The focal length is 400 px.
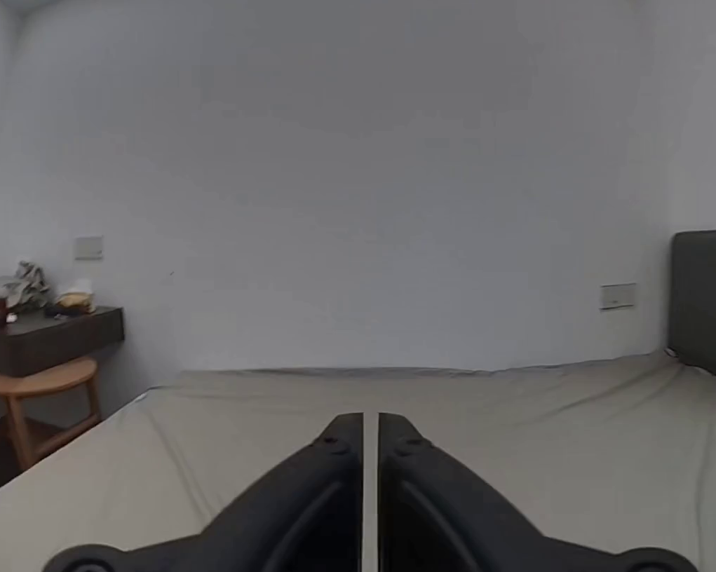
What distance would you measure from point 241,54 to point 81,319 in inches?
46.44

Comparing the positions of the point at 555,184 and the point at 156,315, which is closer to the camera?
the point at 555,184

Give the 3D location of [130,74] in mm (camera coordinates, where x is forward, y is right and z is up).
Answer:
(1385, -1004, 889)

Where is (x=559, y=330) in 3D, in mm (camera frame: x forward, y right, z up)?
(1400, 769, -184)

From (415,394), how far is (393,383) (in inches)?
4.74

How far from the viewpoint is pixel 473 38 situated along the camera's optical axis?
4.253ft

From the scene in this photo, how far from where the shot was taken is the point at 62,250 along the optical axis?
1487mm

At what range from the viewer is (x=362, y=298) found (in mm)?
1428

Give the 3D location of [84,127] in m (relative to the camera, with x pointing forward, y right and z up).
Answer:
(1.421, -1.237, 0.676)

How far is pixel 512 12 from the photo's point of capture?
4.170ft

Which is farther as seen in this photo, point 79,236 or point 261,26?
point 79,236

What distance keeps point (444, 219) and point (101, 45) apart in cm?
174.3

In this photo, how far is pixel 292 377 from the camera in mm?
1436

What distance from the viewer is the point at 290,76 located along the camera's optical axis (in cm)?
135.4

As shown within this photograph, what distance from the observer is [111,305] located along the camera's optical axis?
1496 mm

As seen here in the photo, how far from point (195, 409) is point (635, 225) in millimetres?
1724

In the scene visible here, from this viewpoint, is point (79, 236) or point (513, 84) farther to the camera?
point (79, 236)

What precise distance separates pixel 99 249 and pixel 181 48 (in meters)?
0.918

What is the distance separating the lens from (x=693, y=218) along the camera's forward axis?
46.84 inches

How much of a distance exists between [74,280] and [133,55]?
1.032 meters

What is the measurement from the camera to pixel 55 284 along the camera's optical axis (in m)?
1.508
